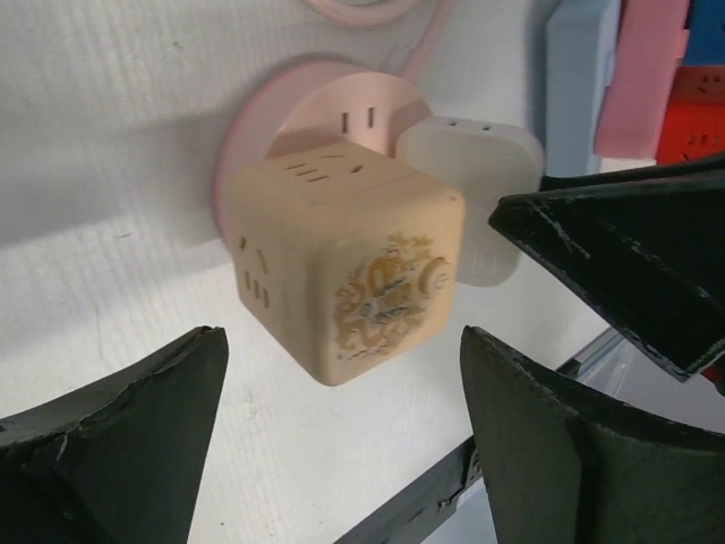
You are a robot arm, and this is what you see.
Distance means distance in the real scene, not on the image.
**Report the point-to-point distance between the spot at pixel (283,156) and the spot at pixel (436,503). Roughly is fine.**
434 mm.

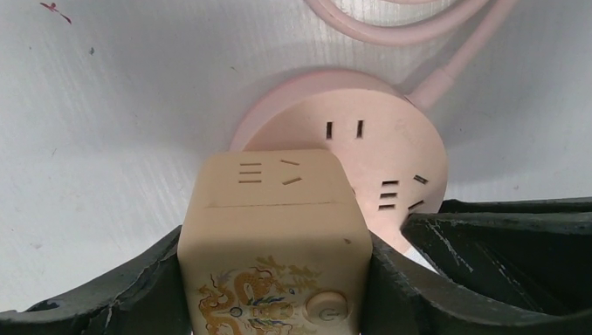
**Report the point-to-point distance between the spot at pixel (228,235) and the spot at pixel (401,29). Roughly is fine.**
122 mm.

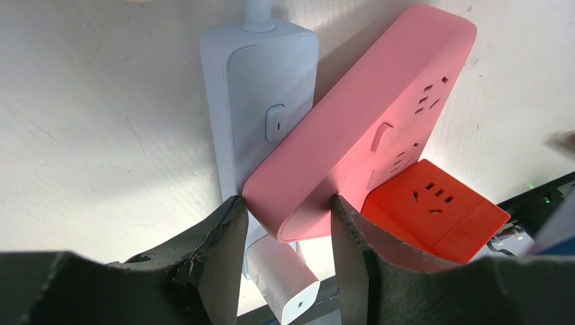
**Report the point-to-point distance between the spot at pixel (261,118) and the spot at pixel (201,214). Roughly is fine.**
95 mm.

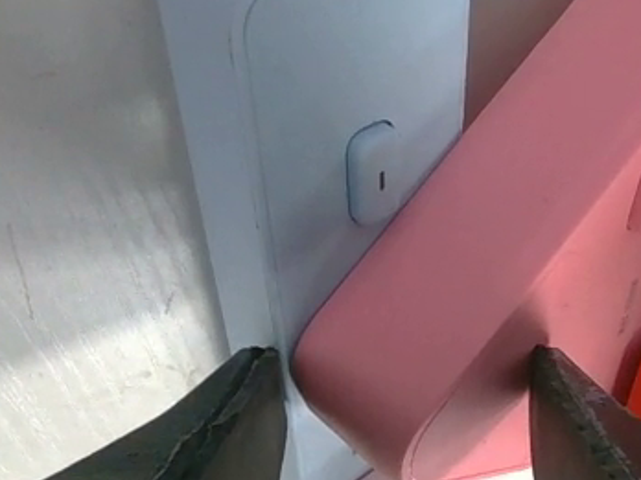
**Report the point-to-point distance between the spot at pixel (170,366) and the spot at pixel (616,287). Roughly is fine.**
95 mm.

